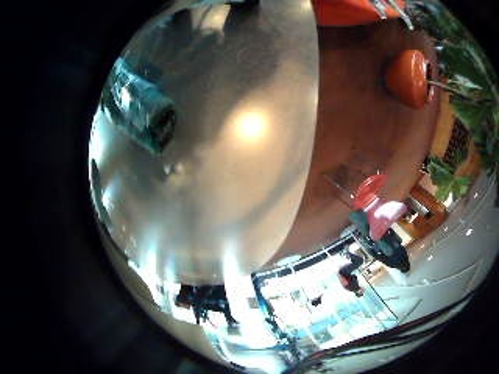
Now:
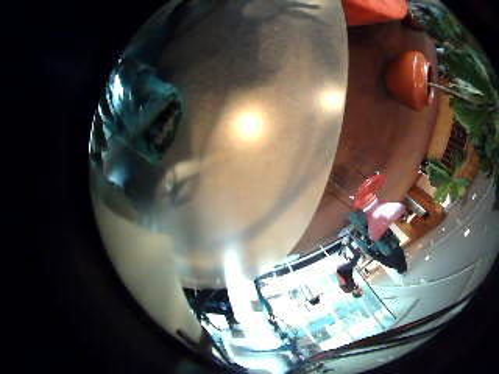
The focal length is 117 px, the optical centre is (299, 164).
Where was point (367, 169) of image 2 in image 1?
[367, 168]
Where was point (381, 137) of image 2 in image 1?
[381, 137]
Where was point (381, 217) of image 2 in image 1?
[382, 217]
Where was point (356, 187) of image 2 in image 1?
[356, 187]
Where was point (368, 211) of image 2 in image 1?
[369, 211]
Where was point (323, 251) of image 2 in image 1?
[325, 252]
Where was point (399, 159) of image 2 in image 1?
[400, 159]
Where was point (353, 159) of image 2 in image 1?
[353, 159]
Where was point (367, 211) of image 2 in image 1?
[368, 211]
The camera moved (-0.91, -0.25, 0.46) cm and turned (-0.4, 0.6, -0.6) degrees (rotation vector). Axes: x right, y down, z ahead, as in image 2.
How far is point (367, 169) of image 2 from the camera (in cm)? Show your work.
Same point in image 1: (367, 168)
Lens distortion: too large to triangulate
Estimated depth: about 154.5 cm
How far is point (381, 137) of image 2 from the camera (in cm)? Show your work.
Same point in image 1: (381, 137)
Lens distortion: too large to triangulate
Estimated depth: about 134.6 cm
